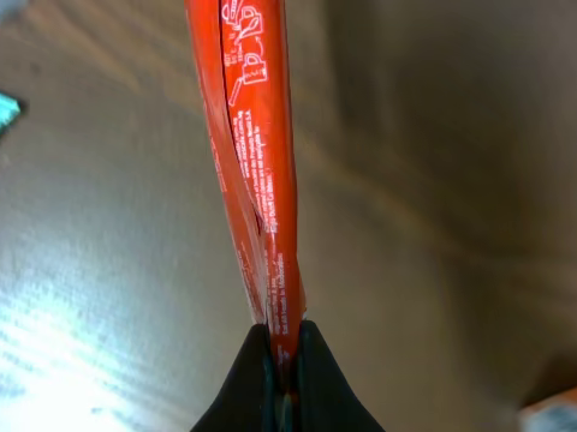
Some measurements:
### between point (492, 193) and point (87, 235) which is further from camera
point (492, 193)

### Checking: how far is point (60, 189) from my camera right now (millimeters)? No need to be exact.
approx. 211 millimeters

### Tell me the distance between the camera and point (475, 186). (in millimeters) No need to be exact.
approx. 262 millimeters

### Estimate the distance between the camera and point (19, 378). (in millimeters) No need to be exact.
approx. 210 millimeters

### How far is point (328, 196) from where the picture was taken (millimeters)? No need to be exact.
approx. 242 millimeters

### What's the range from the camera to point (43, 183) (millimeters)? No need to be exact.
approx. 210 millimeters

### Let me check the distance from point (492, 193) to point (43, 183). (in millimeters) No need to be exact.
approx. 277 millimeters

### Could you work out the distance between point (19, 378) and point (328, 196) (millimeters)? No need to be exact.
approx. 204 millimeters

